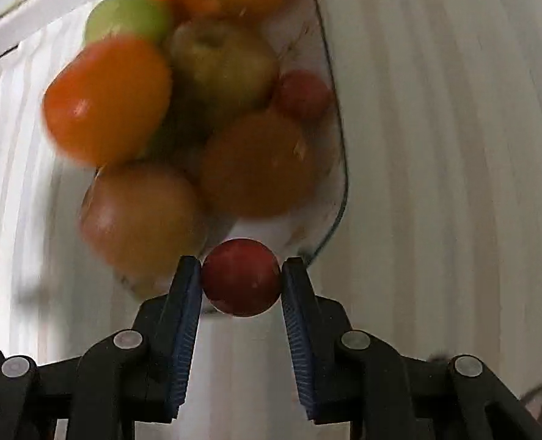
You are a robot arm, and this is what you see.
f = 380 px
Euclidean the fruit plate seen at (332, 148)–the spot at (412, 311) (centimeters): 9.1
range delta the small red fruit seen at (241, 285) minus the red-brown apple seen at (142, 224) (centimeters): -4.2
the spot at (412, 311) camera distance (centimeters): 17.9
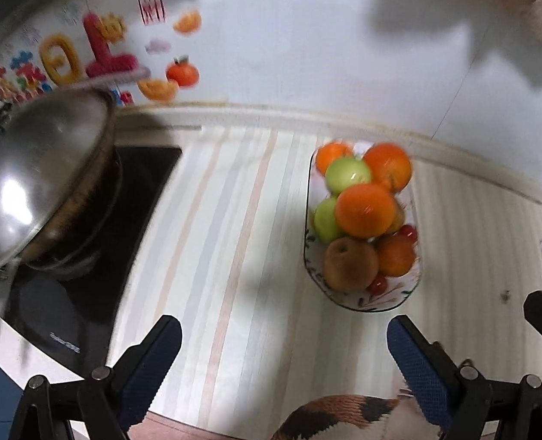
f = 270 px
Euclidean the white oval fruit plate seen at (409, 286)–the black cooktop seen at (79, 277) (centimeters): 46.2
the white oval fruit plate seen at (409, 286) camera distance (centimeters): 28.6
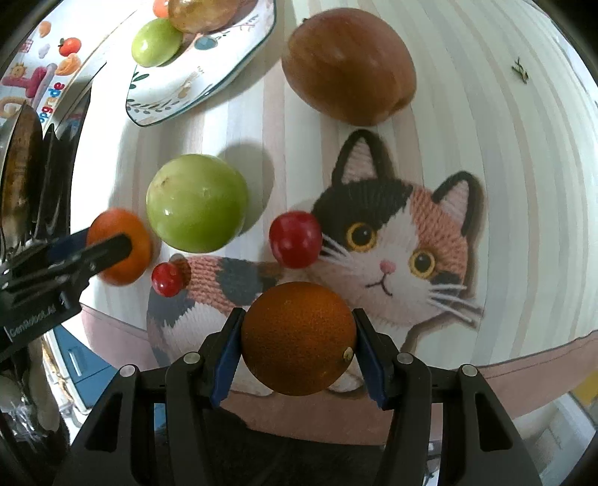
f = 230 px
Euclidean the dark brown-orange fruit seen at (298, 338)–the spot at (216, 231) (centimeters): 6.3
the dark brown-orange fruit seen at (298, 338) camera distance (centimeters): 8.2
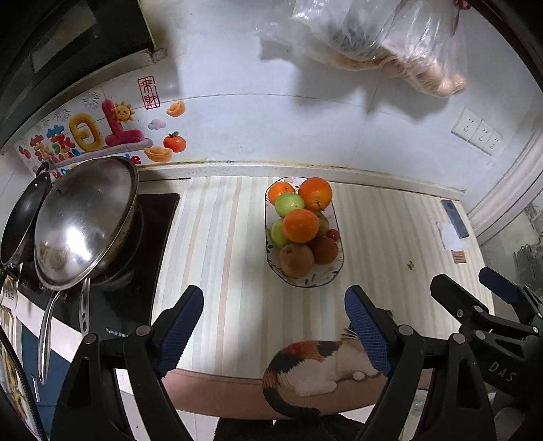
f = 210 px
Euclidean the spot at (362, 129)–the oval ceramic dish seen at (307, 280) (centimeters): 35.4
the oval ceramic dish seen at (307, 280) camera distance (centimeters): 38.7
